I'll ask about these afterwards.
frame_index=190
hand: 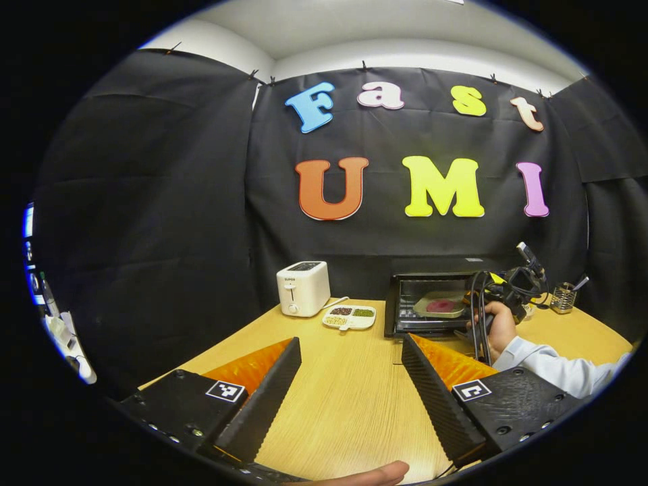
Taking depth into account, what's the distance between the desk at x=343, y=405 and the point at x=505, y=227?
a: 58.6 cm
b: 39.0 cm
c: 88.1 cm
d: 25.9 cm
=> c: 88.1 cm
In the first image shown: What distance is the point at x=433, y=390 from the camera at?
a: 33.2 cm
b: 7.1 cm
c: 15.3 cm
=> b: 7.1 cm
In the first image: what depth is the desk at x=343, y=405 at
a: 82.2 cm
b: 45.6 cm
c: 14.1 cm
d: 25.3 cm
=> d: 25.3 cm
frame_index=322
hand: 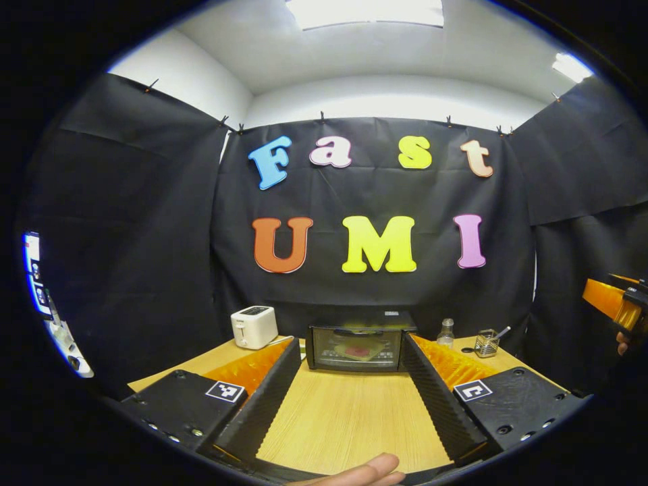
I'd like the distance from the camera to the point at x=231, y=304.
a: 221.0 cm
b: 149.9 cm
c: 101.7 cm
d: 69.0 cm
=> c: 101.7 cm
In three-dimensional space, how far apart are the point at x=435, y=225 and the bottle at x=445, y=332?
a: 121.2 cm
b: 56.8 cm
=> b: 56.8 cm
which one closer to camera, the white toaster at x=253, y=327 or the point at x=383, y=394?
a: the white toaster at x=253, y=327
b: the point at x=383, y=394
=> b: the point at x=383, y=394
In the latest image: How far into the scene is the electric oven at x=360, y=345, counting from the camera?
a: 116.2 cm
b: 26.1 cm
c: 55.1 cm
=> c: 55.1 cm
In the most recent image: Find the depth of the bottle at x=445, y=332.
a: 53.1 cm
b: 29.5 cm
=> a: 53.1 cm
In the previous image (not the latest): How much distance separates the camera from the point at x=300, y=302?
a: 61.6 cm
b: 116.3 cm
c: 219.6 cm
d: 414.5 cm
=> a: 61.6 cm
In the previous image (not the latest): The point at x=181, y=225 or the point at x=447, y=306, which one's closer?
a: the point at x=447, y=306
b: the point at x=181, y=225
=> a: the point at x=447, y=306
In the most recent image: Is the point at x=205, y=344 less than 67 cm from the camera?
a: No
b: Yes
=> a: No
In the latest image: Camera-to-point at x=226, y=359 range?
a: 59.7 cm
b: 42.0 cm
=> a: 59.7 cm
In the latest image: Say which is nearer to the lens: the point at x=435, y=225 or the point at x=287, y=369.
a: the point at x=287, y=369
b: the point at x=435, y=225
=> a: the point at x=287, y=369
